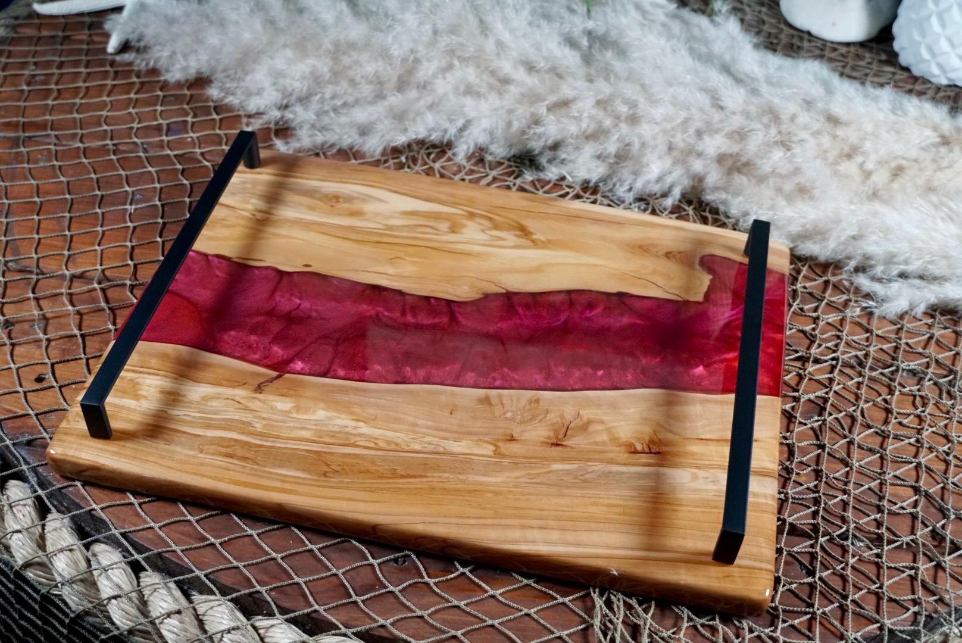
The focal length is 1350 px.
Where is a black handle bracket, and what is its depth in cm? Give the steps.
Position in the image: (743, 398)
Endpoints: (729, 562), (761, 221)
Apparent size = √((761 − 729)² + (562 − 221)²) = 342 px
True size ≈ 19.7 cm
Depth = focal length × true size ÷ apparent size = 1350 × 19.7 ÷ 342 = 77.8 cm
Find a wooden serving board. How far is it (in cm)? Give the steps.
Position in the image: (458, 377)
Endpoints: (146, 337), (775, 424)
Apparent size = √((775 − 146)² + (424 − 337)²) = 635 px
True size ≈ 40.0 cm
Depth = focal length × true size ÷ apparent size = 1350 × 40.0 ÷ 635 = 85.0 cm
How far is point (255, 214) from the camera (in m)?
0.95
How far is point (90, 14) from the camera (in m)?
1.16
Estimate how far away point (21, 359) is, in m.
0.88
